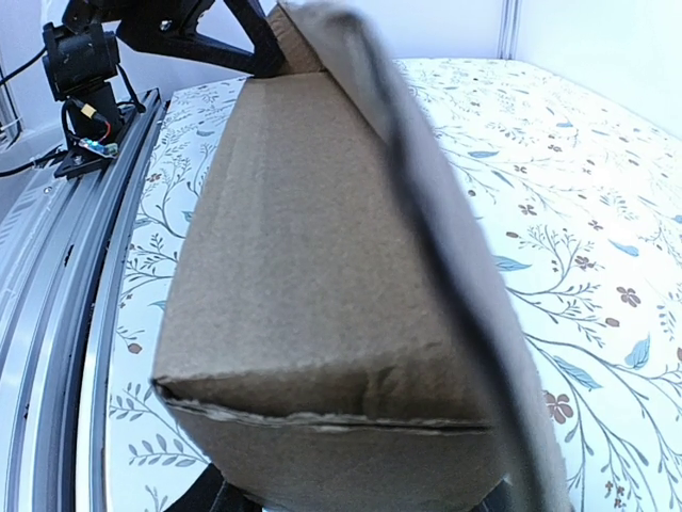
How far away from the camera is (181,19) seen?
145 mm

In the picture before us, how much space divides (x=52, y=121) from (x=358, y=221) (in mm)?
704

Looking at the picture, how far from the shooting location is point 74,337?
169 mm

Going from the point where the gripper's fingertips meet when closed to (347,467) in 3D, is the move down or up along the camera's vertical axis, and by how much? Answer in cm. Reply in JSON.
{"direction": "up", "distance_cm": 1.9}

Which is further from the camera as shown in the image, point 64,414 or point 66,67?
point 66,67

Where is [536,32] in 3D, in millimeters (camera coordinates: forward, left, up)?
(595, -411, 468)

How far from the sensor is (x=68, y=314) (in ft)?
0.571

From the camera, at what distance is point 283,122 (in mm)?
111

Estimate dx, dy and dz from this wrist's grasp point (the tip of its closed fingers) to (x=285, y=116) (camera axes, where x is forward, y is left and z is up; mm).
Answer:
(22, 20, 99)

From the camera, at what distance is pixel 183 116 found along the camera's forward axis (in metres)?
0.400

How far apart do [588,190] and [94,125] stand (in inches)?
19.84

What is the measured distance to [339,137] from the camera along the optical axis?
0.099 metres

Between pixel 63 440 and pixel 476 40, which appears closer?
pixel 63 440

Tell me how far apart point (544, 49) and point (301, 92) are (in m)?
0.729

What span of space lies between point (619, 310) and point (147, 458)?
0.791 ft

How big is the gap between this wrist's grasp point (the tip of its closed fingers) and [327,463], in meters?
0.048

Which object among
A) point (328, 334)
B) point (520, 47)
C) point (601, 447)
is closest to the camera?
point (328, 334)

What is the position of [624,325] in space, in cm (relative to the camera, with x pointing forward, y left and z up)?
(15.2, -15.2, -3.9)

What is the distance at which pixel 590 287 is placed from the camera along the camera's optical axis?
17.4cm

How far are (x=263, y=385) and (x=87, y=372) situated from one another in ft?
0.575

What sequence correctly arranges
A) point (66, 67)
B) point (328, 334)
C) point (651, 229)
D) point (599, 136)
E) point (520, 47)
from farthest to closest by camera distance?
point (520, 47) > point (599, 136) > point (66, 67) > point (651, 229) > point (328, 334)

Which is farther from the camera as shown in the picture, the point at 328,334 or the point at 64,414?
the point at 64,414

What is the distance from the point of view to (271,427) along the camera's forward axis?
0.045 m

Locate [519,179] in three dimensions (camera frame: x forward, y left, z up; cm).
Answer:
(26.1, -14.0, 5.9)

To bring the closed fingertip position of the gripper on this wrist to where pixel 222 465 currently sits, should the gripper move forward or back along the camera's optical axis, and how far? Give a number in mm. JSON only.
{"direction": "back", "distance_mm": 40}

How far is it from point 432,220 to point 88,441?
17.6 cm

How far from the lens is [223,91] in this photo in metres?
0.476
